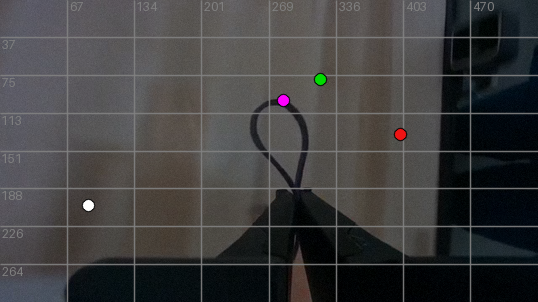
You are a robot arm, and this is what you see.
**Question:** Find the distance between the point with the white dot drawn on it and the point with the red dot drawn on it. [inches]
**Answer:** 10.4

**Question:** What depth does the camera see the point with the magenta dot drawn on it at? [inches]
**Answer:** 8.9

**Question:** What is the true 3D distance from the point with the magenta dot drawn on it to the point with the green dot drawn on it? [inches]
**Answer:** 1.6

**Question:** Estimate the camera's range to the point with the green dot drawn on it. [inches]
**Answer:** 9.4

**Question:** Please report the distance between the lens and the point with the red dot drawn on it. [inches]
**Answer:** 10.2

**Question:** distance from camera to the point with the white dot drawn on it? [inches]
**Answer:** 7.1

